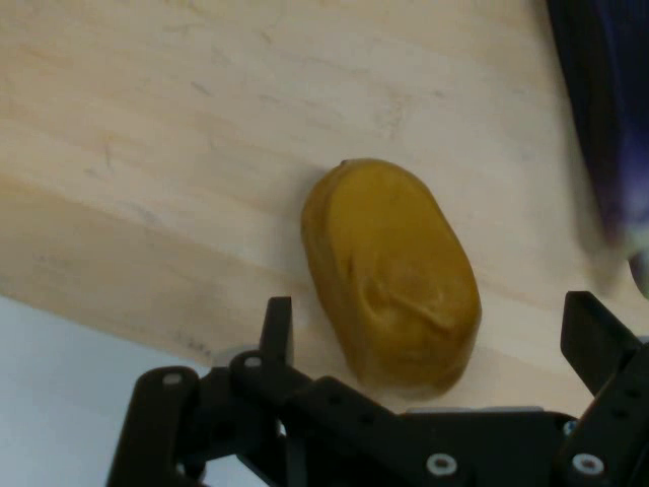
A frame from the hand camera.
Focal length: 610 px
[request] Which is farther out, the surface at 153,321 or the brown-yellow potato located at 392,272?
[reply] the surface at 153,321
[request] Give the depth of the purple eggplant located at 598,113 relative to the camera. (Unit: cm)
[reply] 25.8 centimeters
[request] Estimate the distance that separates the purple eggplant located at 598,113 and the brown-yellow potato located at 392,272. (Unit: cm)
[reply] 12.0 centimeters
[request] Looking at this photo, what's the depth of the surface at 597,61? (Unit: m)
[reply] 0.258 meters
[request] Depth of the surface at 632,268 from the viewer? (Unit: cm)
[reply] 25.6 centimeters
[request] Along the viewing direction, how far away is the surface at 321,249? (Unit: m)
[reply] 0.226 meters
